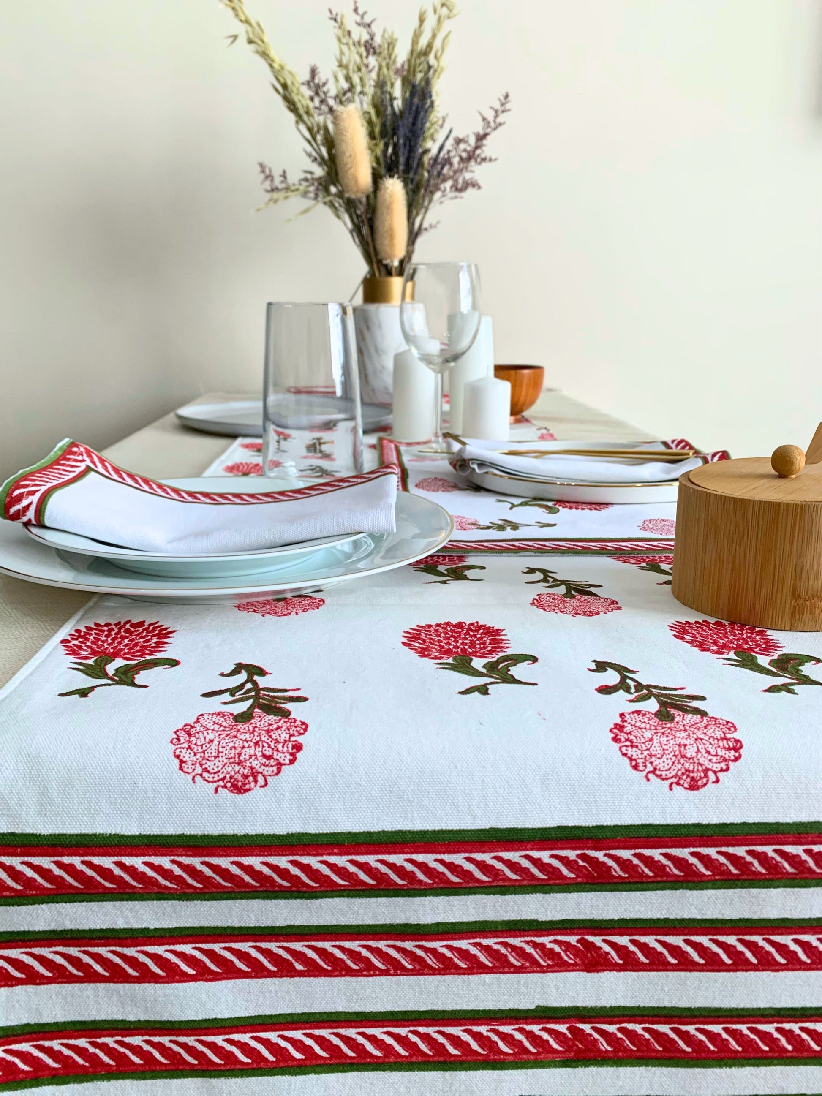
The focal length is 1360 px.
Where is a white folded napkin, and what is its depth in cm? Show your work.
Position in the image: (574, 465)
Edge pixels: (452, 458), (725, 458)
Size in pixels = 725 - 452 = 273 px
Physical size ≈ 22.8 cm
Distance from the camera = focal length · physical size / size in pixels = 1360 · 22.8 / 273 = 113.6 cm
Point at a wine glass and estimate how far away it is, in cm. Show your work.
Position in the image: (439, 322)
Edge pixels: (435, 452), (442, 263)
Size in pixels = √((442 - 435)² + (452 - 263)²) = 189 px
Physical size ≈ 17.2 cm
Distance from the camera = focal length · physical size / size in pixels = 1360 · 17.2 / 189 = 123.8 cm
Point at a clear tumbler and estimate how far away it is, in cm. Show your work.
Position in the image: (311, 391)
Edge pixels: (307, 306), (314, 479)
Size in pixels = √((314 - 307)² + (479 - 306)²) = 173 px
Physical size ≈ 13.8 cm
Distance from the camera = focal length · physical size / size in pixels = 1360 · 13.8 / 173 = 108.5 cm
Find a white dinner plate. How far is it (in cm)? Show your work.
Position in the image: (194, 561)
Edge pixels: (30, 535), (355, 531)
Size in pixels = √((355 - 30)² + (535 - 531)²) = 325 px
Physical size ≈ 20.1 cm
Distance from the camera = focal length · physical size / size in pixels = 1360 · 20.1 / 325 = 84.1 cm
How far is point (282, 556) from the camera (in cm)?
83.8
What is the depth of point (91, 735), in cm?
70.7
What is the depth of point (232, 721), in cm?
72.1
